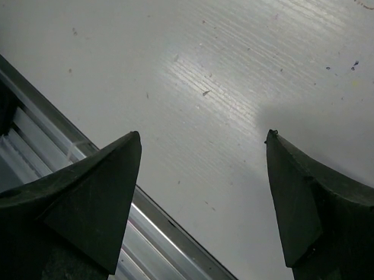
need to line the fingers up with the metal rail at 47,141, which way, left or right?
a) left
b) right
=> a) left
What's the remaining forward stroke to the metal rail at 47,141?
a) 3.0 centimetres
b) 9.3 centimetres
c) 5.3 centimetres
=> b) 9.3 centimetres
